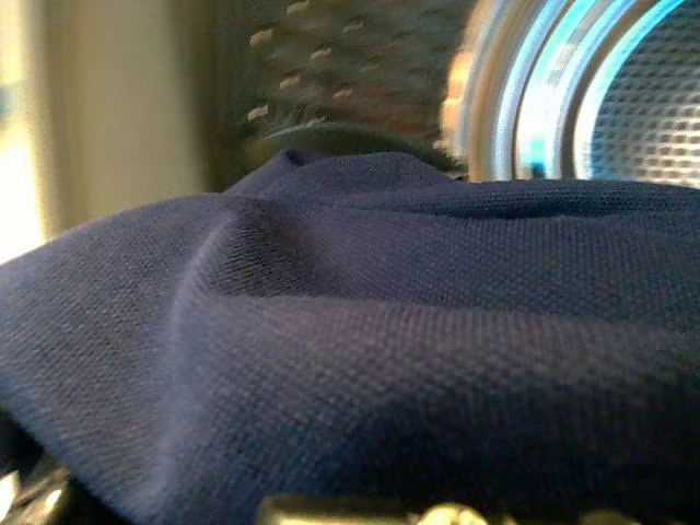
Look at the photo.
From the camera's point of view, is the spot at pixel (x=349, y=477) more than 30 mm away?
yep
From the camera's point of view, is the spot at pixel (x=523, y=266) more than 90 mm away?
nope
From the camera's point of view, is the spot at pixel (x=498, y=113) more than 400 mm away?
yep
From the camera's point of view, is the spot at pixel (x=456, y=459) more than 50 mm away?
yep
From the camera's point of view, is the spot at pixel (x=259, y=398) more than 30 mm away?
yep
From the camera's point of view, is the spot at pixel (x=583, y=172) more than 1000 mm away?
nope
